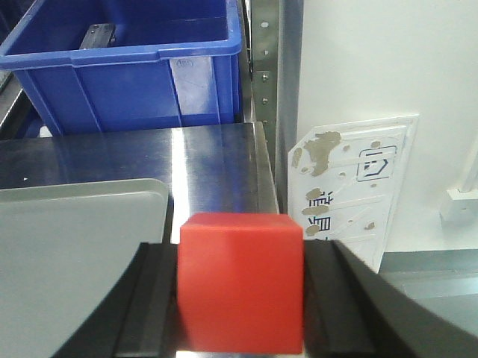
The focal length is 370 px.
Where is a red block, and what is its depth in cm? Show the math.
Pixel: (240, 282)
Edge pixels: (177, 282), (303, 283)
Size in pixels = sqrt((303 - 177)**2 + (283 - 282)**2) = 126 px
Actual size ~ 3.3 cm
Distance from the camera = focal length * actual size / size in pixels = 370 * 3.3 / 126 = 9.7 cm
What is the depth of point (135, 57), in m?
0.507
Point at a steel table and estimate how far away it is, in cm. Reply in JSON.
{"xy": [210, 159], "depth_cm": 53.9}
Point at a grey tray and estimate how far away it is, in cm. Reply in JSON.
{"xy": [75, 247], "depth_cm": 42.7}
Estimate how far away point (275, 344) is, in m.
0.100
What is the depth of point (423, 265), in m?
1.297
